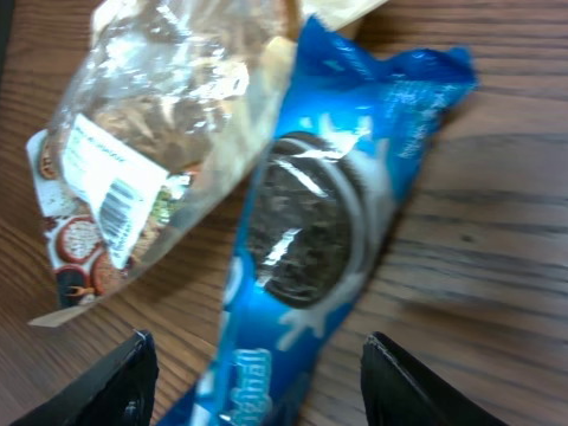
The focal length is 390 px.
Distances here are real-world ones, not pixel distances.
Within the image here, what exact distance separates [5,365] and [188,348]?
16.1 centimetres

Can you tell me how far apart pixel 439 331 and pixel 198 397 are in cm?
7.9

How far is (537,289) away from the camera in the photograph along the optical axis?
11.6 cm

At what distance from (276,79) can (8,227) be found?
22.8 centimetres

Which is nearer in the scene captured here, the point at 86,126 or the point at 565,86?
the point at 565,86

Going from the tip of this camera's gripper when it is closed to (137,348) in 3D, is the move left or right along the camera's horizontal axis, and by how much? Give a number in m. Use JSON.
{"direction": "left", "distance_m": 0.024}

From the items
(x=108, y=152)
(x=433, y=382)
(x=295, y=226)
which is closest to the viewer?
(x=433, y=382)

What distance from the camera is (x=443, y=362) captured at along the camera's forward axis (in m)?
0.125

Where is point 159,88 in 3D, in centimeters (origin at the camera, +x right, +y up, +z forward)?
(-4.8, 4.8, 14.3)

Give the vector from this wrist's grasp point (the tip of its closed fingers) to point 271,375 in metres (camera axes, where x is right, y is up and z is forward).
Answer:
(0.003, -0.012, 0.015)

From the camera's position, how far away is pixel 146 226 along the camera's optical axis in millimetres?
129

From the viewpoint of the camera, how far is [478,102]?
127 millimetres

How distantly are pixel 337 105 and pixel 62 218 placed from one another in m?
0.122

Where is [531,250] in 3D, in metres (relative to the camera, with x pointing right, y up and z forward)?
(0.072, -0.011, 0.117)

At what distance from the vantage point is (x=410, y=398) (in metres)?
0.068

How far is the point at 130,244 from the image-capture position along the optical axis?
5.16 inches

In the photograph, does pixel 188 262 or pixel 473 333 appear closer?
pixel 473 333

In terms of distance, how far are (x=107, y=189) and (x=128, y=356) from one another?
2.97 inches

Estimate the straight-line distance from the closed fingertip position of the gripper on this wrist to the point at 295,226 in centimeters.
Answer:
3.5

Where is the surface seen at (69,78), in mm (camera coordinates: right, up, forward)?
(-138, 87, 236)

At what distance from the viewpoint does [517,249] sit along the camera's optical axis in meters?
0.119

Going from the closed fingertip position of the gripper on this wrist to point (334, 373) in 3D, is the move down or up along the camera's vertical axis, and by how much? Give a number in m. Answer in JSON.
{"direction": "down", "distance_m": 0.023}

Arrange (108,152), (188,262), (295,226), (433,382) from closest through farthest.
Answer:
(433,382) < (295,226) < (108,152) < (188,262)

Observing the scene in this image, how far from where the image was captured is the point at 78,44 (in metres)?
0.234

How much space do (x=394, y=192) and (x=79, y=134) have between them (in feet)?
0.374

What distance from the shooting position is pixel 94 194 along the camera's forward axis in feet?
0.446

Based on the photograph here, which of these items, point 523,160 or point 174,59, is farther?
point 174,59
